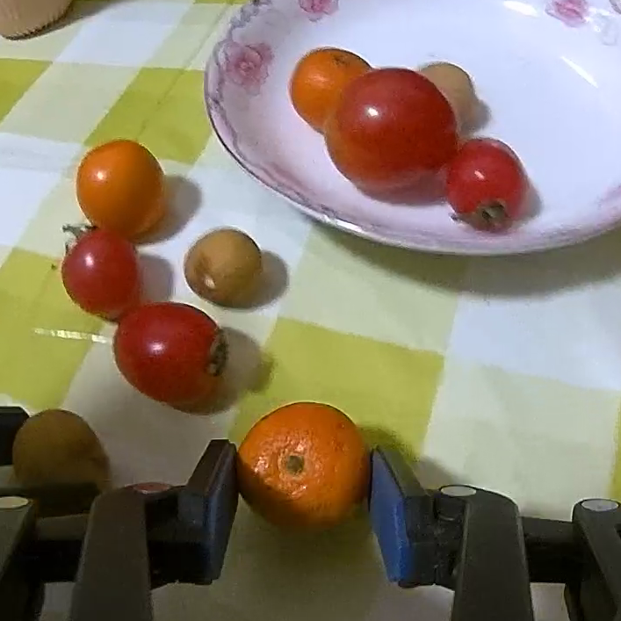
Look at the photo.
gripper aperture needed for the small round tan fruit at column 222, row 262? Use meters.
0.024 m

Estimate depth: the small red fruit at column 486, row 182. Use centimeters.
19.1 cm

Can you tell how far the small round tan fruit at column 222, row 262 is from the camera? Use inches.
7.8 in

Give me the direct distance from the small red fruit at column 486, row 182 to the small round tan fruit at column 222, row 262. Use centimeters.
8.4 cm

